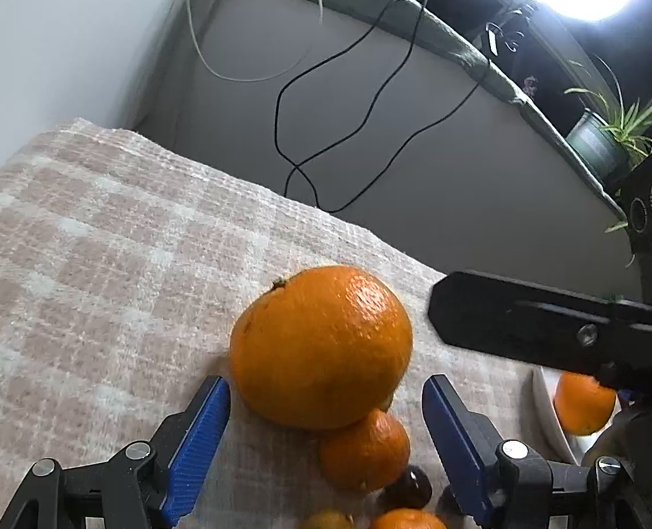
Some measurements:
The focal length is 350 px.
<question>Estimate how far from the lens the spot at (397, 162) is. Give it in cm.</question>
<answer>Around 53.0 cm.</answer>
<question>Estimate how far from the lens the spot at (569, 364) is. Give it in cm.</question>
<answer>Around 6.4 cm.</answer>
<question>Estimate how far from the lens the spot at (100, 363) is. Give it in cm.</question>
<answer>Around 11.4 cm.</answer>
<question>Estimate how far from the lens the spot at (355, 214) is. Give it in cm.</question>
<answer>Around 60.7 cm.</answer>
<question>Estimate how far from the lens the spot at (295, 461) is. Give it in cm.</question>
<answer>Around 13.3 cm.</answer>
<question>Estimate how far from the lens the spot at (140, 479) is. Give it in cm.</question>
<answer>Around 6.1 cm.</answer>
